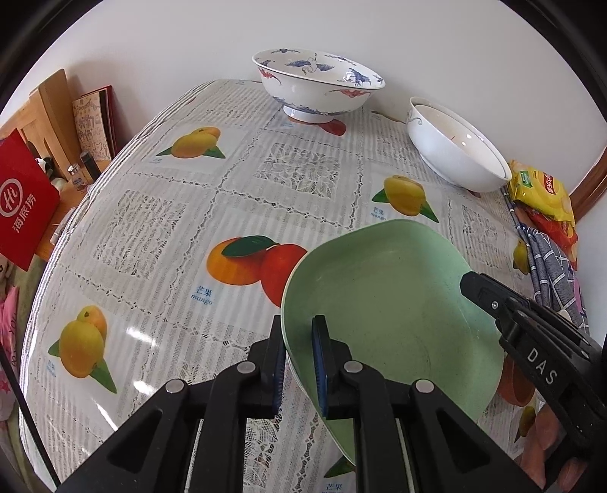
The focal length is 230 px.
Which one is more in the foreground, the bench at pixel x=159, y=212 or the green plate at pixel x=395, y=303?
the green plate
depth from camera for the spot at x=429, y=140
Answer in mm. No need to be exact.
about 232 millimetres
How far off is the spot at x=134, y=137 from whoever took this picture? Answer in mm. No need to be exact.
about 230 millimetres
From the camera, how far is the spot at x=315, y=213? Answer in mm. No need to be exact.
about 204 millimetres
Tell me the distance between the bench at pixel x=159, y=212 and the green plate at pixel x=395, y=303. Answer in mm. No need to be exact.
about 209 millimetres
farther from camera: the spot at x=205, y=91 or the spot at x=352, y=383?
the spot at x=205, y=91
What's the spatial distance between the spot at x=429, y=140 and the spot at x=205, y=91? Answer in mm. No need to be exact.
about 361 millimetres
